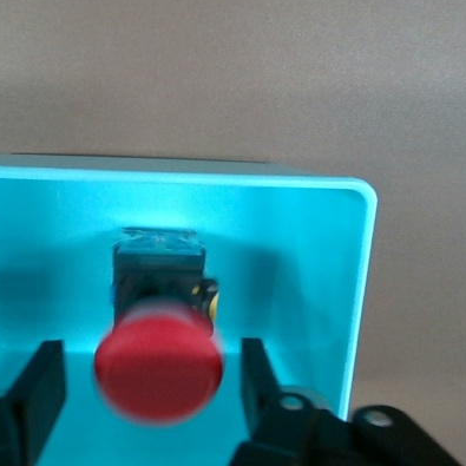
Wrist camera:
required jaw opening for the red button - 0.035m
